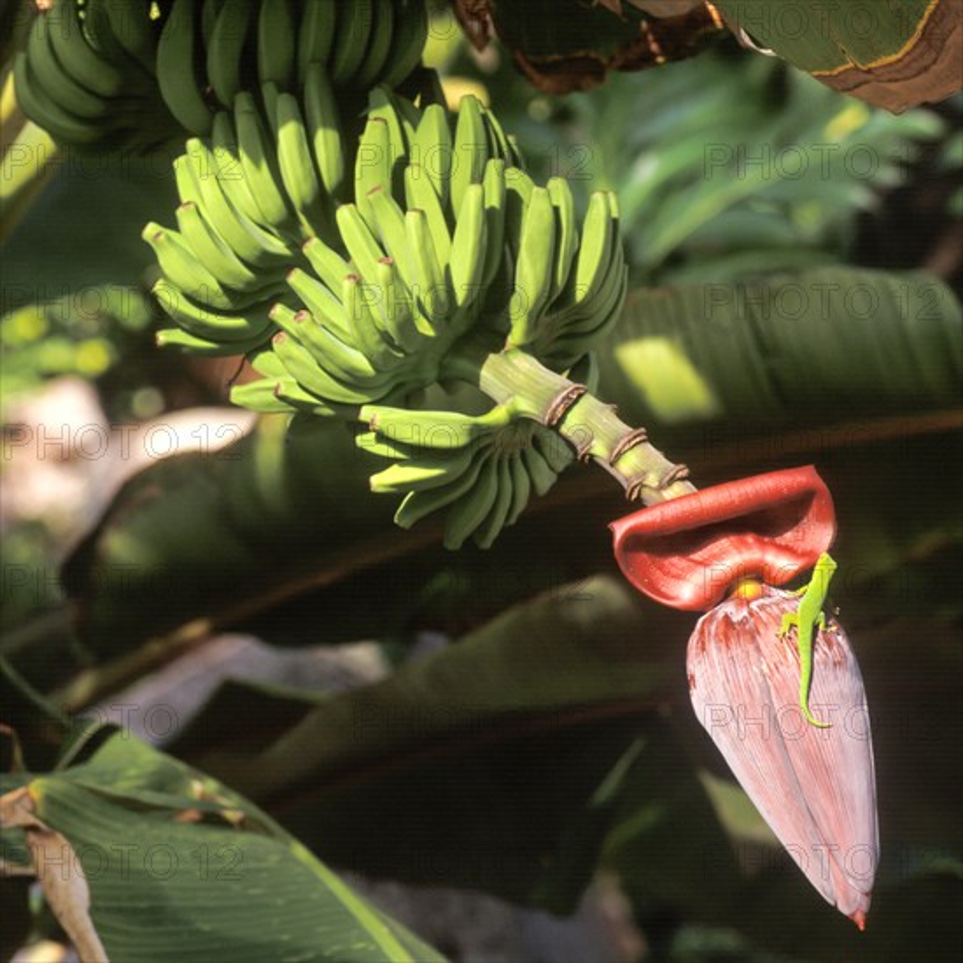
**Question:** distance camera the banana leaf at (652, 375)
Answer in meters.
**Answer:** about 2.208 m

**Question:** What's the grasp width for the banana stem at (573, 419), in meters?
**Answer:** about 0.034 m

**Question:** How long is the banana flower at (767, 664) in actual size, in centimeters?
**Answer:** about 29.4 cm

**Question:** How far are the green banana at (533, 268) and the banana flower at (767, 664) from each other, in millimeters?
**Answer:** about 339 mm

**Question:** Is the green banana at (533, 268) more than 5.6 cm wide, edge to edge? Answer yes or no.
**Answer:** no

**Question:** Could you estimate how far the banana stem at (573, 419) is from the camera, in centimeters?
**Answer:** about 151.8 cm

